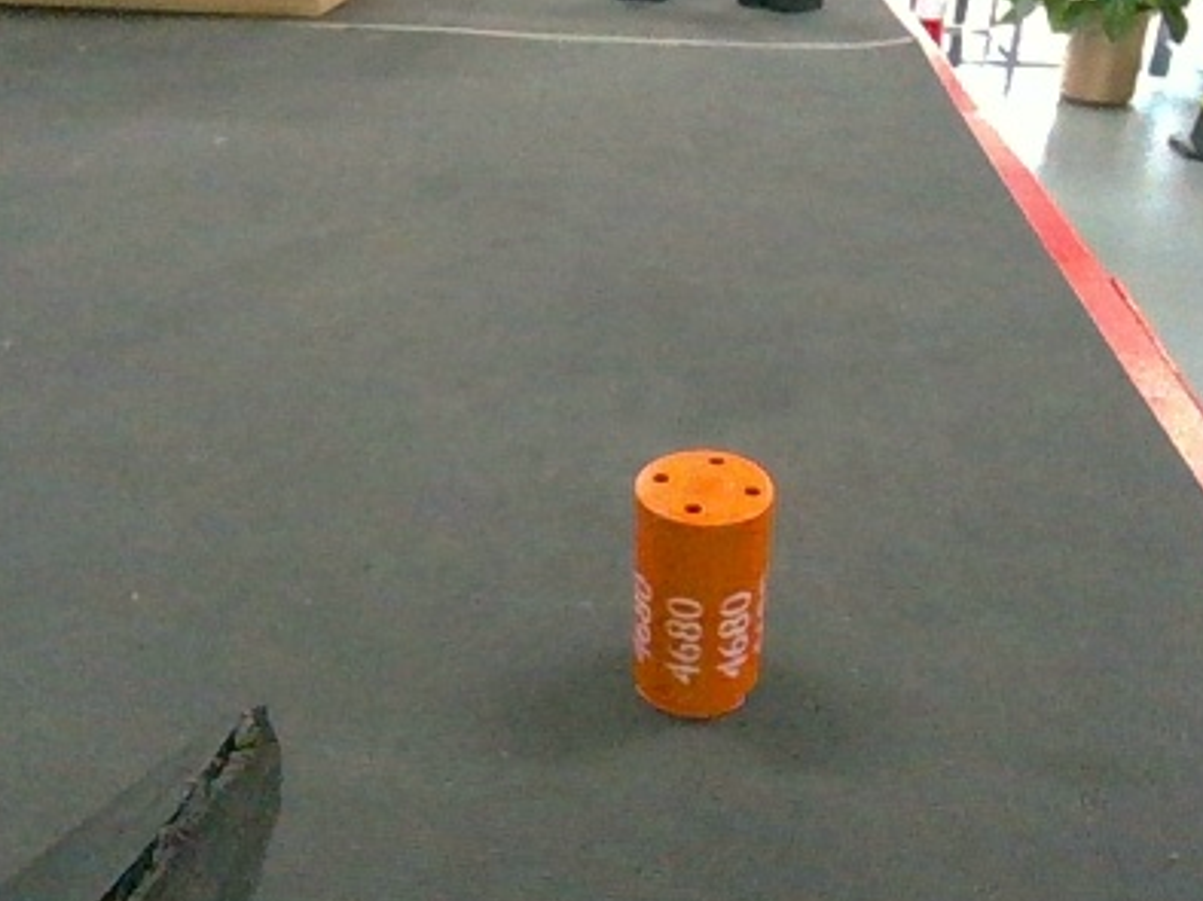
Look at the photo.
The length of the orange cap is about 89 mm.
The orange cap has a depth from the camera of 379 mm.
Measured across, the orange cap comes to 43 mm.
